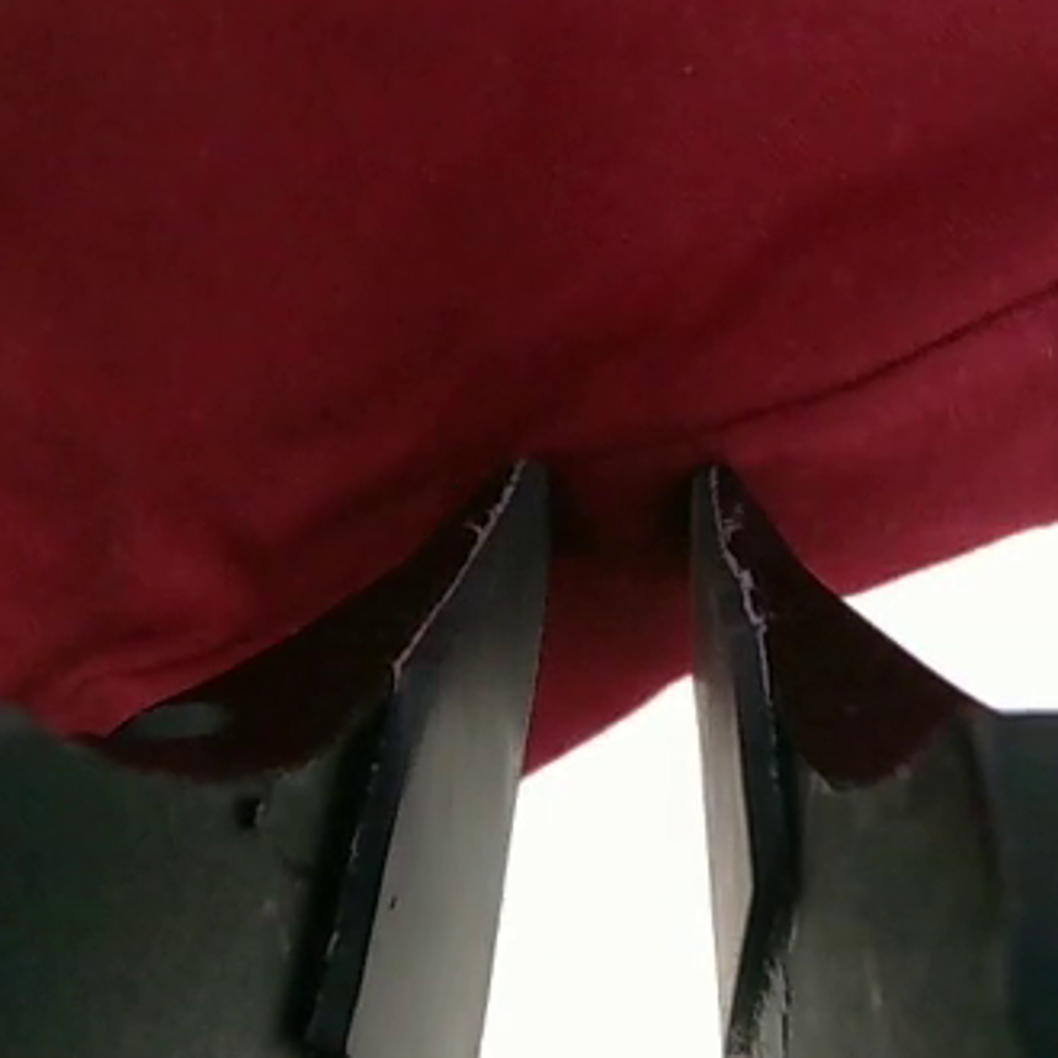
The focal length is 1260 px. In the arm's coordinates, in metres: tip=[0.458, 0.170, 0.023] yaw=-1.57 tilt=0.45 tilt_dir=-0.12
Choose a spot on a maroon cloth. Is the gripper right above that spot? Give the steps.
Maroon cloth: pixel (286, 46)
Where the gripper would land: (614, 478)
Offset right in the image ≈ -0.034 m
Offset up in the image ≈ 0.051 m
Image right, in the arm's axes = (cos(yaw), sin(yaw)) = (cos(-1.57), sin(-1.57)) = (0.001, -1.000)
Image up, in the arm's axes = (-sin(yaw), cos(yaw)) = (1.000, 0.001)
Move = offset right × image right + offset up × image up = -0.034 × (0.001, -1.000) + 0.051 × (1.000, 0.001) = (0.051, 0.034) m
Goal = tip + move = (0.458, 0.170) + (0.051, 0.034) = (0.509, 0.204) m
Distance to move = √(0.051² + 0.034²) = 0.061 m
Lined up (within 0.02 m)? 0.061 ≥ 0.02, so no
